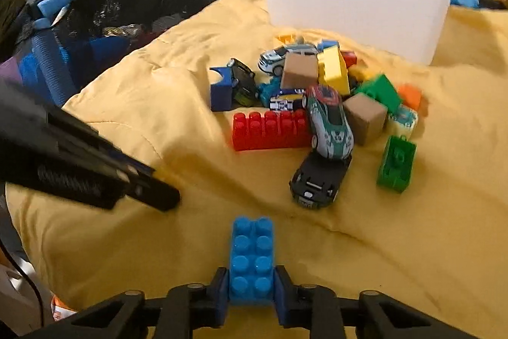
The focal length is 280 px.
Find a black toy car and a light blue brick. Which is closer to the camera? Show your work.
Black toy car: at (317, 181), depth ~ 18.0 cm
Light blue brick: at (251, 257), depth ~ 14.0 cm
Comparison: 14.0 < 18.0
Answer: light blue brick
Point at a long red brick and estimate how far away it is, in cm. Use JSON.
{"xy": [271, 130], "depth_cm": 21.1}
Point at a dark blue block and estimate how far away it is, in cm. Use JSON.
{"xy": [220, 88], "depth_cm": 23.2}
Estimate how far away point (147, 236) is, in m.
0.186
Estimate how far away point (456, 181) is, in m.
0.181
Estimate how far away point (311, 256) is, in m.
0.166
